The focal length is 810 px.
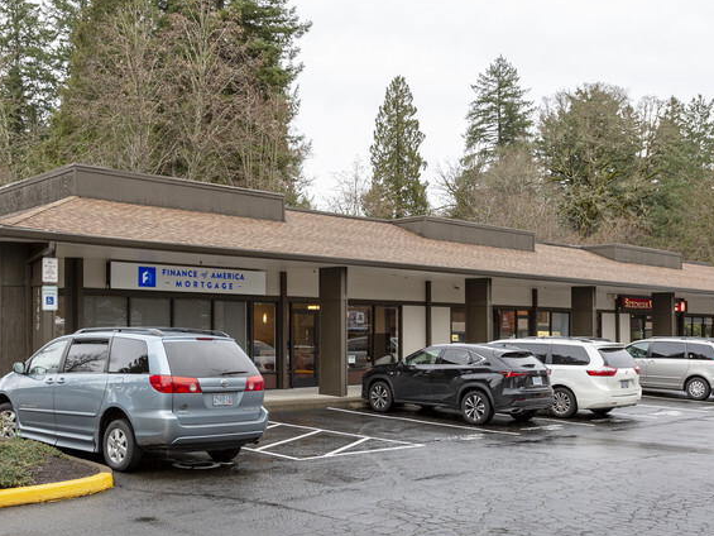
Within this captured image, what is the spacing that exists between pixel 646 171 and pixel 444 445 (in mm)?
47867

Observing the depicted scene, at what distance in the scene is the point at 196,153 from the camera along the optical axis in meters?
34.2

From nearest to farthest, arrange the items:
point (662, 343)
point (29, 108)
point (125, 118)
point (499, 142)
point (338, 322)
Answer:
1. point (338, 322)
2. point (662, 343)
3. point (125, 118)
4. point (29, 108)
5. point (499, 142)

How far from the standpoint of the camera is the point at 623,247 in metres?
37.0

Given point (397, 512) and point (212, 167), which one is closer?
point (397, 512)

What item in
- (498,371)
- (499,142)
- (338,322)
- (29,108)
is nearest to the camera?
(498,371)

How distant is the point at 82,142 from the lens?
36.3 metres

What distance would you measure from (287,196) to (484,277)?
1819 cm

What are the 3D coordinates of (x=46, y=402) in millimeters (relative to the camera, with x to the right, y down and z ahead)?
(-4363, 1892, 11135)

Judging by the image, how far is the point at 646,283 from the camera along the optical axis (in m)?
30.4

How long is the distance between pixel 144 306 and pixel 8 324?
5.32 meters

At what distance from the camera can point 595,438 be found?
1497cm

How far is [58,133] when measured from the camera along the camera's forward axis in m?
38.6

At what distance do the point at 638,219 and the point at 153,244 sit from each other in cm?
4631

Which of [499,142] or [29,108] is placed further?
[499,142]

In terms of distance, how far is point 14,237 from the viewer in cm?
1332

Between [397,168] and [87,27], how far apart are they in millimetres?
24318

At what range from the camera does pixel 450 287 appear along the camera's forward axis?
27497 mm

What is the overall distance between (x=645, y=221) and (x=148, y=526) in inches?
2052

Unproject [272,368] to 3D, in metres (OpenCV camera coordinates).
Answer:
(-2.34, 2.77, 22.31)

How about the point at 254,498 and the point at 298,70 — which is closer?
the point at 254,498

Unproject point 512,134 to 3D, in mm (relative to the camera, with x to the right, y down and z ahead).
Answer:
(13131, -11335, 70298)

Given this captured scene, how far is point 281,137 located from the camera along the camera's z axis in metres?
37.3
